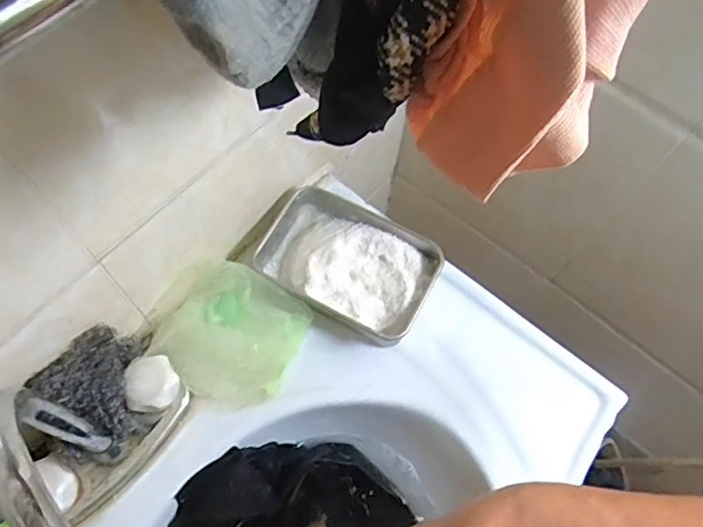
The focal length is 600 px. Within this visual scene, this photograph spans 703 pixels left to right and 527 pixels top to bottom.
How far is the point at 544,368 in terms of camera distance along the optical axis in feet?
1.707

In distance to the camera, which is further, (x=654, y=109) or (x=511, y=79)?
(x=654, y=109)

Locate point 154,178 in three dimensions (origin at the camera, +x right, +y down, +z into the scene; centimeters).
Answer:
(-12.6, -5.4, 38.2)

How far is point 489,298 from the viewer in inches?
21.02

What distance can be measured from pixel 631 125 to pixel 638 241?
0.120m

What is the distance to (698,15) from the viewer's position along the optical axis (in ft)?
1.294

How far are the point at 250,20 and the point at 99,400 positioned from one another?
35.7 cm

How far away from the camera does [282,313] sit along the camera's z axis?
50.7cm

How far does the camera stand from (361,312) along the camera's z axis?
1.689ft

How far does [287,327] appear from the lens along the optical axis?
50.5cm

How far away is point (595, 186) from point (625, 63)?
123 millimetres

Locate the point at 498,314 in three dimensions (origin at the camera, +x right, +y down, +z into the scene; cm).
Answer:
(13.0, 4.6, 53.1)

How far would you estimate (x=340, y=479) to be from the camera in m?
0.524

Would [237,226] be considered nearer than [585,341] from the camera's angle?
Yes

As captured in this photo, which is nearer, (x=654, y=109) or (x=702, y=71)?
(x=702, y=71)

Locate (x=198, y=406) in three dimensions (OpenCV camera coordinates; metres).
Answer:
(-0.127, 0.119, 0.495)

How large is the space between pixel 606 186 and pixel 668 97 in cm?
10.7

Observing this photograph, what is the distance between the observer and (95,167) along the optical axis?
328mm

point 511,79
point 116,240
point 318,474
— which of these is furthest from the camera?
point 318,474

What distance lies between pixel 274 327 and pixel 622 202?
33.4cm

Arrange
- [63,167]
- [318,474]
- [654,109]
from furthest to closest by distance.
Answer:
[318,474]
[654,109]
[63,167]

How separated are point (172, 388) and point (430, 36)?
1.187 feet

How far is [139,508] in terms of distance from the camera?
0.457m
